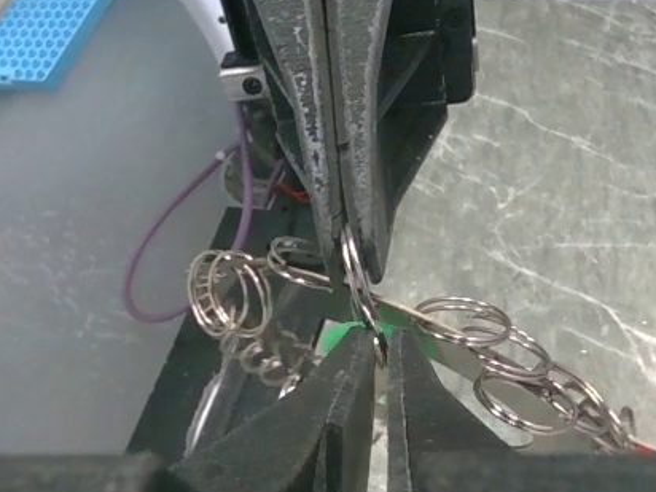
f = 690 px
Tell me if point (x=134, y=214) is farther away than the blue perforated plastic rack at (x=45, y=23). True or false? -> False.
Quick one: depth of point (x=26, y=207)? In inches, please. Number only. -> 28.9
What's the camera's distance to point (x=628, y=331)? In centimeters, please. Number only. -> 48.6
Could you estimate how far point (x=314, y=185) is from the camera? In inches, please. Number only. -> 5.9
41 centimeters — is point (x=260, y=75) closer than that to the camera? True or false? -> True.
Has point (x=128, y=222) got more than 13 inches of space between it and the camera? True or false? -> True.
